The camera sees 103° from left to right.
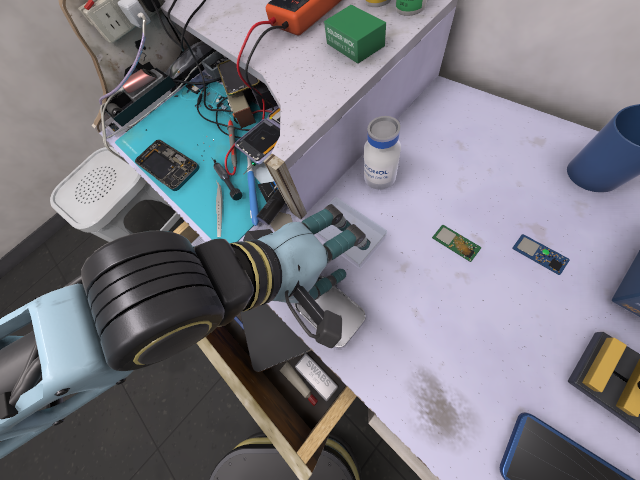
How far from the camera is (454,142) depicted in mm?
431

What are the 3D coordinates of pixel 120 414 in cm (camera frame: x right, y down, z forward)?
(-84.5, 73.9, 107.3)

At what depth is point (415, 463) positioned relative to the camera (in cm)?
29.1

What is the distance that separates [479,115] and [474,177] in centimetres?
13.4

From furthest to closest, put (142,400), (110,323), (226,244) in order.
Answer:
(142,400)
(226,244)
(110,323)

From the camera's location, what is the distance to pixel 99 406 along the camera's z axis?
1.101 m

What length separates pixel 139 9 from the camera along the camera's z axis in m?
0.494

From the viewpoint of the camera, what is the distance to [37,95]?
1200 millimetres

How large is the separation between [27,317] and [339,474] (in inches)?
32.52

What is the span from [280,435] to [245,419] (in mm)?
837

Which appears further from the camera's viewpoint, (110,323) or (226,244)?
(226,244)

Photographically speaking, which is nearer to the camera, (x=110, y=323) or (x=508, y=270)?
(x=110, y=323)

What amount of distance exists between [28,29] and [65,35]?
11.8cm

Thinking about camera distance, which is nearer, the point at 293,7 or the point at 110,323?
the point at 110,323

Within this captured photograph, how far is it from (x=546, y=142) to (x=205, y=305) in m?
0.532

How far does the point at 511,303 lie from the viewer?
1.051ft

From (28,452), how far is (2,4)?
183.2 cm

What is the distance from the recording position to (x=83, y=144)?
1.427 metres

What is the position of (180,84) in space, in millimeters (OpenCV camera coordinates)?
(-341, -380, 618)

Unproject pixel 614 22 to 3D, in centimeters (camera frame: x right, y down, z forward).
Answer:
(37.2, -27.4, 32.0)

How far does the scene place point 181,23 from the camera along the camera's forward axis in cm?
50.6

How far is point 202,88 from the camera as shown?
1.988ft

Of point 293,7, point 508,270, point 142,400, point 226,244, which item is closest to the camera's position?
point 226,244
